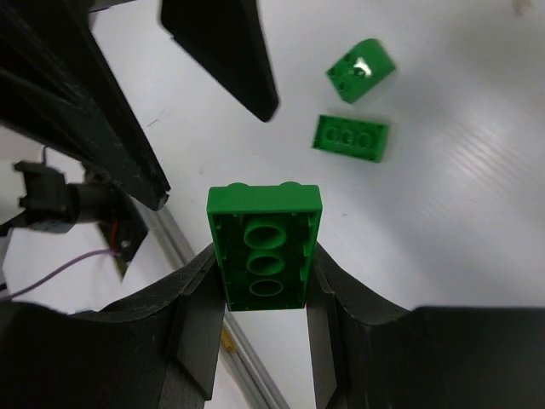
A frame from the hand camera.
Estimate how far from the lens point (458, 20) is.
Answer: 24.3cm
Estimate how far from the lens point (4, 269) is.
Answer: 88.9cm
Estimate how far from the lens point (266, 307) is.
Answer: 13.9cm
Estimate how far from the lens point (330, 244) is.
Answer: 30.9cm
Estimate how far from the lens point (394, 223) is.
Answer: 27.4cm
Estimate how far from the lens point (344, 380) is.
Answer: 6.4cm
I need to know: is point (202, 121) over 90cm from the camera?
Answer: no
